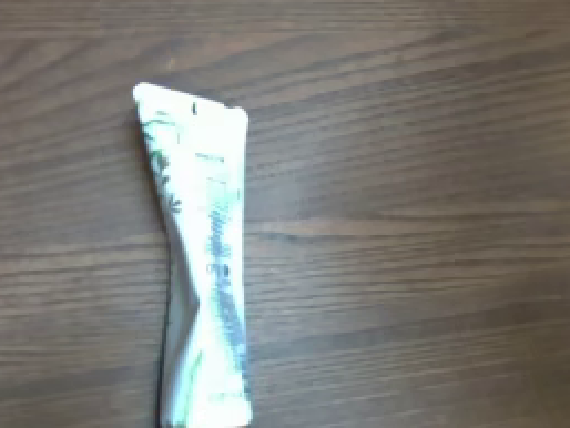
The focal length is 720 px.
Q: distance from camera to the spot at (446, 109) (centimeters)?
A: Looks like 48.3 centimetres.
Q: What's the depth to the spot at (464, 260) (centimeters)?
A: About 46.3 centimetres.
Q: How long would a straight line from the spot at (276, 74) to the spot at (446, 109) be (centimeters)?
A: Estimated: 11.6 centimetres.
